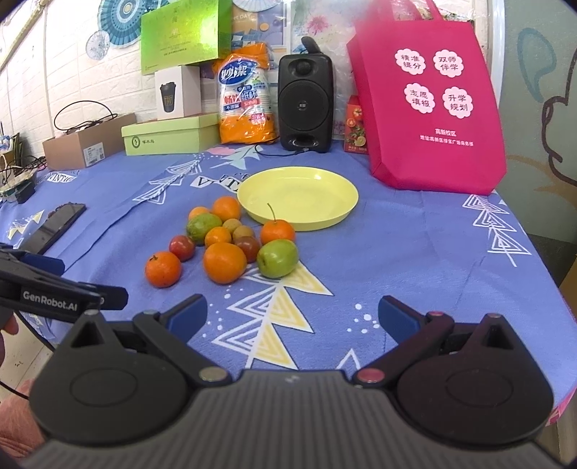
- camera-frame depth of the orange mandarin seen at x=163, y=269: 0.263 m
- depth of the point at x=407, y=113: 0.455 m
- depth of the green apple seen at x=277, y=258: 0.268 m
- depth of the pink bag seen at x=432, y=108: 0.456 m
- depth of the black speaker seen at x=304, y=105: 0.567 m
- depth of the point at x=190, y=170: 0.549 m
